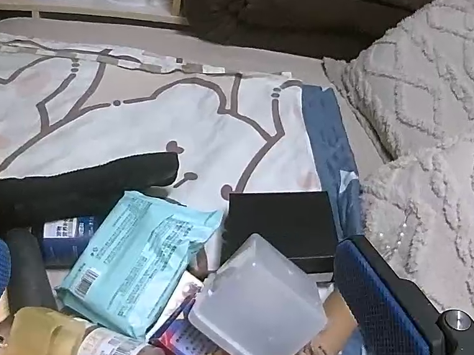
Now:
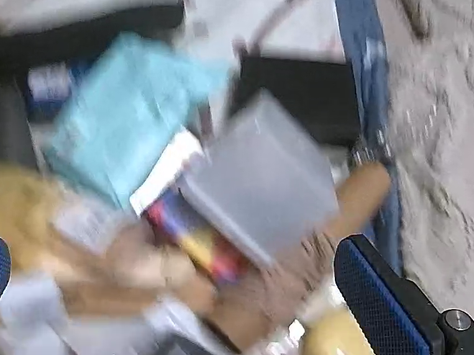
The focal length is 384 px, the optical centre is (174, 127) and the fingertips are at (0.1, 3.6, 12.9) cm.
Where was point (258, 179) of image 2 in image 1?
[255, 303]
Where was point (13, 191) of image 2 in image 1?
[37, 328]
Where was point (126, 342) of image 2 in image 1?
out of view
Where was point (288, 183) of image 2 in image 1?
[282, 304]
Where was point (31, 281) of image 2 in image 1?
out of view
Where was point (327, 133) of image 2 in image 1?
[311, 258]
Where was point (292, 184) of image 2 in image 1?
[285, 304]
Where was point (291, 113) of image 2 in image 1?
[278, 245]
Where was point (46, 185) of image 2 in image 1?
[66, 322]
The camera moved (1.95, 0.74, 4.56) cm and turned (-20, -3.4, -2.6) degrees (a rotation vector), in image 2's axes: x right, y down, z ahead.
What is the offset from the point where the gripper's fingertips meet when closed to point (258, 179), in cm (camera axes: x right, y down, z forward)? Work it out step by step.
Match in image 1: (255, 303)
Lens distortion: too large to triangulate
Depth by eye: about 22.9 cm
Right of the camera = (x - centre x) * depth / focal length = (258 - 174) * 22.9 / 384 = 5.0 cm
Down from the camera = (y - centre y) * depth / focal length = (179 - 127) * 22.9 / 384 = 3.1 cm
From the fingertips = (right, down, depth) - fingertips = (5.0, 3.1, 22.9) - (0.1, 3.6, 12.9) = (4.9, -0.5, 10.0) cm
Between the fingers? no
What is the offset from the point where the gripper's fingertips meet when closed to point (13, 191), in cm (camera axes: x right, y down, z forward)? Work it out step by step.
Match in image 1: (37, 328)
Lens distortion: too large to triangulate
Depth by eye: about 21.5 cm
Right of the camera: about -9.7 cm
Down from the camera: about 3.9 cm
From the fingertips = (right, down, depth) - fingertips = (-9.7, 3.9, 21.5) - (0.1, 3.6, 12.9) = (-9.8, 0.3, 8.6) cm
Between the fingers? no
